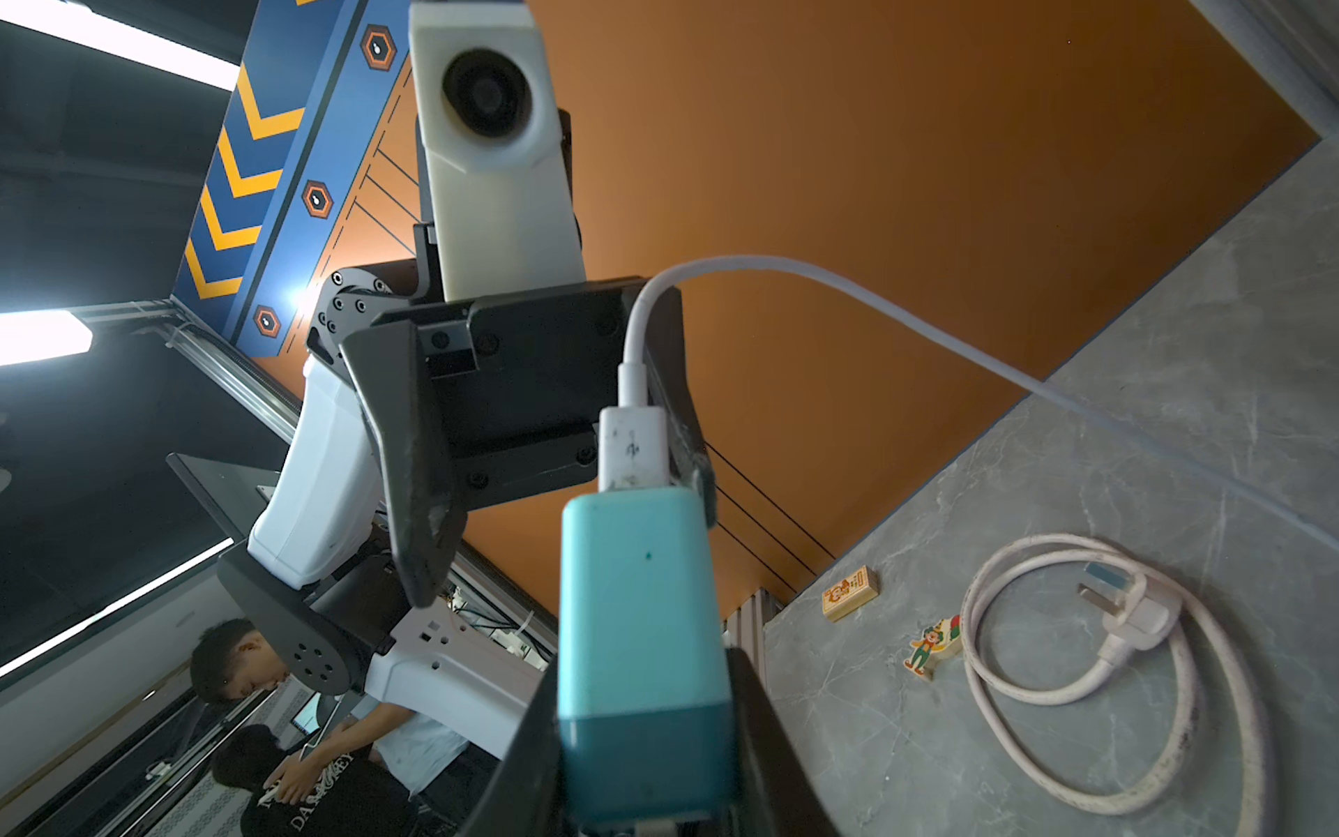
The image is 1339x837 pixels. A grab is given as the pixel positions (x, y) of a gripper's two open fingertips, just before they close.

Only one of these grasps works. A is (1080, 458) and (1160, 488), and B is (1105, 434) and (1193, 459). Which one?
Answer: B

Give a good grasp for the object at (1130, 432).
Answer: [[1125, 461], [1165, 428]]

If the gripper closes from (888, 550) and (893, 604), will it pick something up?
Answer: No

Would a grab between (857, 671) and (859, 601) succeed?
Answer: No

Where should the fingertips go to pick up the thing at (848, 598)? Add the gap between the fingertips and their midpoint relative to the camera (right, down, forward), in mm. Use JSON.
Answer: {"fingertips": [[822, 624], [885, 568]], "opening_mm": 88, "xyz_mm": [207, 188, 487]}

